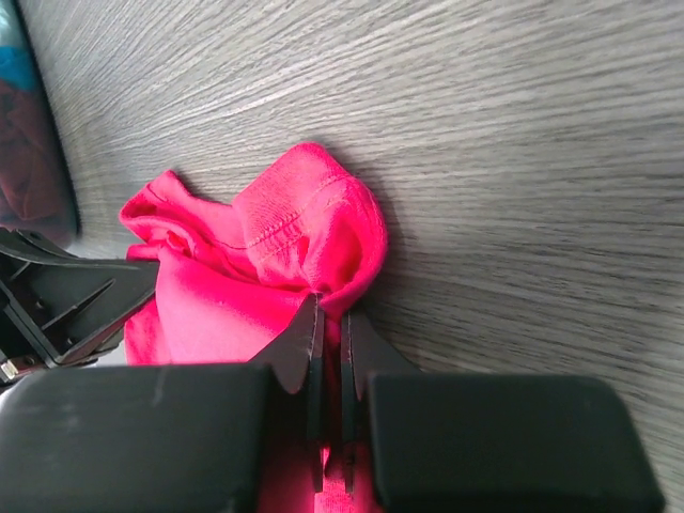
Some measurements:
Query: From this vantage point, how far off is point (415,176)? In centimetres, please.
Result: 12
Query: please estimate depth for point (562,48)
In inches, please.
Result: 3
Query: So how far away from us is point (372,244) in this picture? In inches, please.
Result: 5
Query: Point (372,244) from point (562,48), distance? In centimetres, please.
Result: 7
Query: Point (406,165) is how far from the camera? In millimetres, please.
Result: 122
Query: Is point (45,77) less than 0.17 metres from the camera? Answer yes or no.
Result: no
